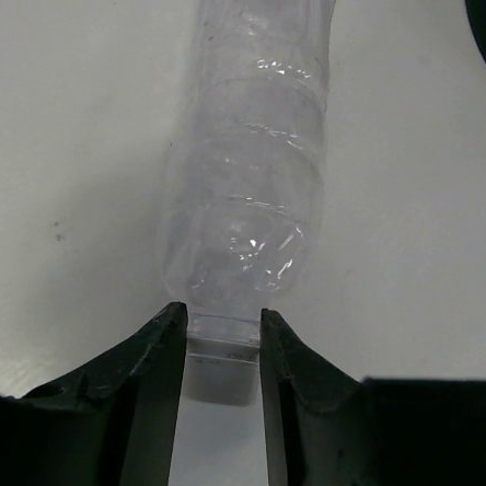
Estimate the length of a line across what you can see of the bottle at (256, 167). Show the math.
Actual size ≈ 7.7 cm
Edges: (170, 156), (321, 176)
Apparent size = √((321 - 170)² + (176 - 156)²) = 152 px
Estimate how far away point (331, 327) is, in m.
0.224
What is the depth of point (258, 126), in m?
0.200
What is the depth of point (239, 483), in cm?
20.0
